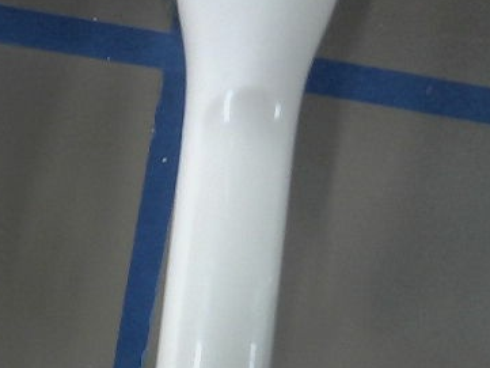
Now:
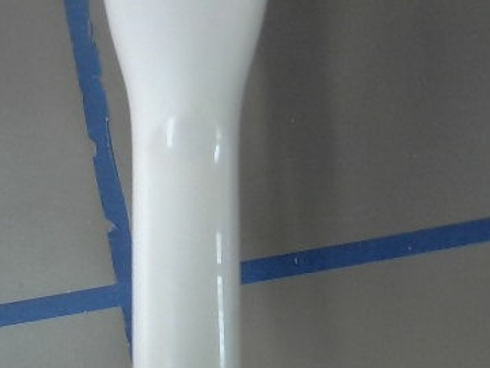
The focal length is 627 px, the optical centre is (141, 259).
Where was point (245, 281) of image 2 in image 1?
[350, 94]
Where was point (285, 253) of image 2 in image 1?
[423, 71]
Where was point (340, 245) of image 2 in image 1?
out of view
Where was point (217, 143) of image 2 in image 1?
moved
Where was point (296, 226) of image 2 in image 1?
[454, 36]
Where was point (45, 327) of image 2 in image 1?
[44, 63]
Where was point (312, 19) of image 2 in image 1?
out of view
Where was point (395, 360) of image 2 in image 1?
out of view
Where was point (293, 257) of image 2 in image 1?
[431, 82]
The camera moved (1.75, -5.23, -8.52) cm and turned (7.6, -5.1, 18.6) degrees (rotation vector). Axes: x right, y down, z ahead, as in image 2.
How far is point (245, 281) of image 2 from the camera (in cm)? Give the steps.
In image 1: (350, 94)
Lens distortion: small
Corrected for the turn = (350, 94) rotated by (-7.6, 5.1, -18.6) degrees = (354, 109)
Shift in y = 109 − 281 = -172 px
Pixels from centre = 109 − 259 = -150 px
Depth = (focal length × move down − pixels from centre × move ahead) / shift = (627 × (-5.23) − (-150) × (-8.52)) / (-172) = (-3279.21 − 1278) / (-172) = -4557.21 / (-172) = 26.5 cm
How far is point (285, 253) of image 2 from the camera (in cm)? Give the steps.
In image 1: (423, 71)
Lens distortion: small
Corrected for the turn = (423, 71) rotated by (-7.6, 5.1, -18.6) degrees = (416, 64)
Shift in y = 64 − 253 = -189 px
Pixels from centre = 64 − 259 = -195 px
Depth = (focal length × move down − pixels from centre × move ahead) / shift = (627 × (-5.23) − (-195) × (-8.52)) / (-189) = (-3279.21 − 1661.4) / (-189) = -4940.61 / (-189) = 26.1 cm
